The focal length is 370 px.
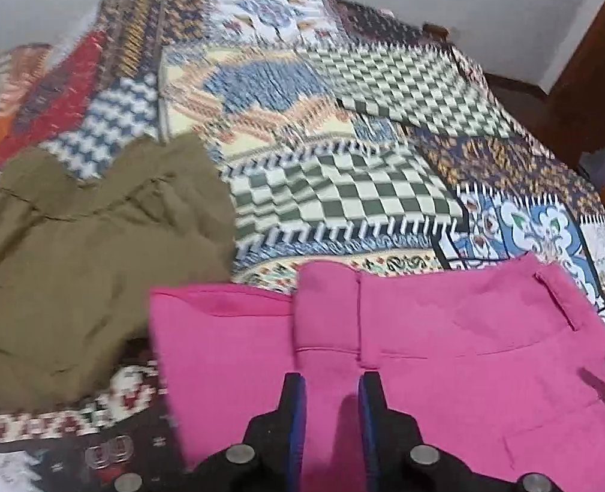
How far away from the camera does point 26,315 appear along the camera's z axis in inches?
7.05

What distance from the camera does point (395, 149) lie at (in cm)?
32.1

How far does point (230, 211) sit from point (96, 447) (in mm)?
175

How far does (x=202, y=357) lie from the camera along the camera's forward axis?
15.0cm

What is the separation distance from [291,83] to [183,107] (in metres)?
0.110

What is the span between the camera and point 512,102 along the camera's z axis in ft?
5.772

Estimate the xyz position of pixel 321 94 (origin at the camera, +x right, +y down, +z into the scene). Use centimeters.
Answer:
(1.6, -15.0, 34.3)

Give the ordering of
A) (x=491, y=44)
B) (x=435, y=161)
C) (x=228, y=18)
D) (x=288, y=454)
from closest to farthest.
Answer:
(x=288, y=454), (x=435, y=161), (x=228, y=18), (x=491, y=44)

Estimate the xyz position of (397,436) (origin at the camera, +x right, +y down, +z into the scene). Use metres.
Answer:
(0.023, 0.046, 0.079)

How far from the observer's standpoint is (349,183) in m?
0.264

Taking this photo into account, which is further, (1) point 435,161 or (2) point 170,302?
(1) point 435,161

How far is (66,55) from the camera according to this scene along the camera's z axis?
40.5 centimetres

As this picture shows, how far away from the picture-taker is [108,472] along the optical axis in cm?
16.1

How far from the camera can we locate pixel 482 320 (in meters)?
0.192

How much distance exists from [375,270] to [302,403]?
0.142 m

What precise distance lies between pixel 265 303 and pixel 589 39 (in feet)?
7.804

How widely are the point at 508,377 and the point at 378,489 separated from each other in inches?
5.40

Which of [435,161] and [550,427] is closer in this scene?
[550,427]

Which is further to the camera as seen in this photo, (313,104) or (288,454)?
(313,104)

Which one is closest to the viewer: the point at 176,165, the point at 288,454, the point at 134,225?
the point at 288,454

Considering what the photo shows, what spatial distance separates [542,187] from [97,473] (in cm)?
48.9

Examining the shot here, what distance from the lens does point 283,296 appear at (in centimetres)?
18.1

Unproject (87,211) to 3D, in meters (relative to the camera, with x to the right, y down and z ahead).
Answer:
(-0.161, -0.030, 0.243)
